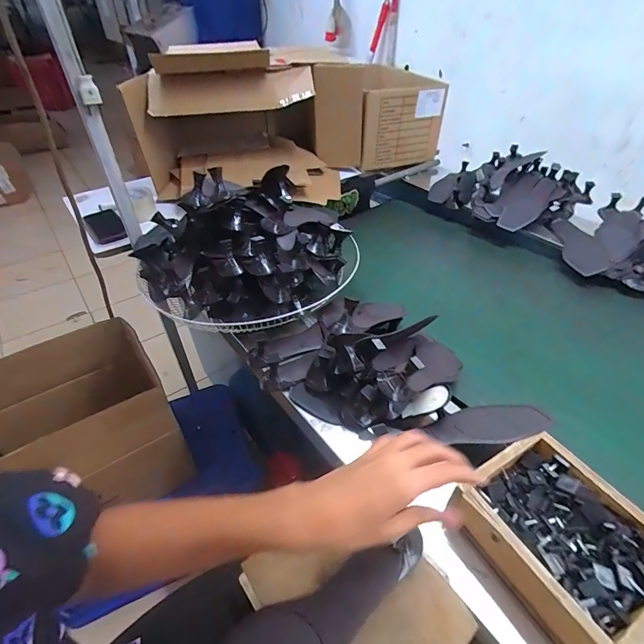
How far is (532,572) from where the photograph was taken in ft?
1.178

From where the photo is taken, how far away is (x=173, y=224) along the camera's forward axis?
67.7cm

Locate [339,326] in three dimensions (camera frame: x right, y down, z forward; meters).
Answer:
(0.026, 0.007, 0.563)

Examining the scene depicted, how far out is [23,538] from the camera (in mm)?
279

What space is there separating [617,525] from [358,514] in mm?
304

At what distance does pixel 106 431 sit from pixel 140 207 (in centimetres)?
56.1

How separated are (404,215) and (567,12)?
1234 millimetres

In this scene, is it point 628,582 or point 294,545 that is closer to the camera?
point 294,545

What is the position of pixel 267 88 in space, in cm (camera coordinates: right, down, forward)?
(-14.3, -61.4, 98.4)

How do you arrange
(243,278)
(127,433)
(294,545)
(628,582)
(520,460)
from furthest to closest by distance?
(127,433), (243,278), (520,460), (628,582), (294,545)

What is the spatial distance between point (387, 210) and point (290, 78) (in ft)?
1.482

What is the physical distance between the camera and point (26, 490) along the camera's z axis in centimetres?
31.1

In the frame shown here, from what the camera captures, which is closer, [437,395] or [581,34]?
[437,395]

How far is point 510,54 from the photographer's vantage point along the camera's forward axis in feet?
5.487

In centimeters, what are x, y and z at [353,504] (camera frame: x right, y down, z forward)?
(2.5, 14.6, 30.0)

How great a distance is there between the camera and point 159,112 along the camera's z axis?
1.004 metres

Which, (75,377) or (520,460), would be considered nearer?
(520,460)

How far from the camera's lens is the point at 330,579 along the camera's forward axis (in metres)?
0.369

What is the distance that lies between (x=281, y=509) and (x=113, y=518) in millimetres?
171

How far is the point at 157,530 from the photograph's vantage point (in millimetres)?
341

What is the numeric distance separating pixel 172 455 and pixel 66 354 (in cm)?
35.4

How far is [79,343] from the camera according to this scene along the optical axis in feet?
2.972

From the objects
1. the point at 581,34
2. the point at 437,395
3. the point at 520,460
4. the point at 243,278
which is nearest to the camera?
the point at 520,460
